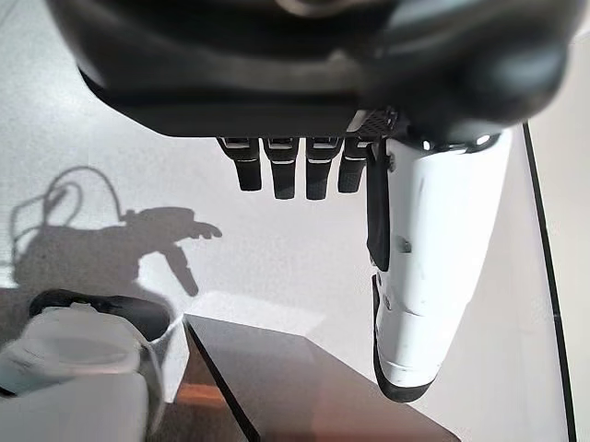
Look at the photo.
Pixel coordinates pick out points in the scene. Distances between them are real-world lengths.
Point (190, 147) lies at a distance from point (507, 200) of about 5 ft.
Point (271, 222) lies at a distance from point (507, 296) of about 4 ft.
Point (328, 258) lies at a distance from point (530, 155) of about 5 ft.
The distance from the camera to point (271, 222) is 2 ft.
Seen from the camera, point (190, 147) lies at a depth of 2 ft.
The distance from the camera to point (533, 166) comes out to 5 ft.
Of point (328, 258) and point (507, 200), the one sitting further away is point (507, 200).
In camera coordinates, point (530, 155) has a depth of 5 ft.
